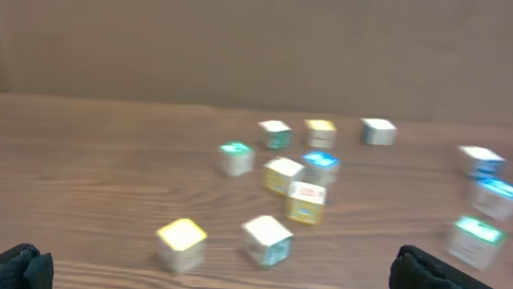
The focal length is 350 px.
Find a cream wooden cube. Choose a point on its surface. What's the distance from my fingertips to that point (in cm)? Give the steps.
Where the fingertips would meet: at (203, 264), depth ≈ 9.5 cm
Cream wooden cube: at (285, 169), depth ≈ 39.1 cm
Ahead = object depth - fingertip depth = 39.1 - 9.5 = 29.6 cm
Right of the fingertips ≈ 8.9 cm
Down from the fingertips ≈ -0.3 cm
Total distance = sqrt(ahead^2 + right^2 + down^2) = sqrt(29.6^2 + 8.9^2 + (-0.3)^2) = 30.9 cm
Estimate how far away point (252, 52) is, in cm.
58.1
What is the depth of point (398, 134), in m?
0.542
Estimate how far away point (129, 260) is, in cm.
31.1
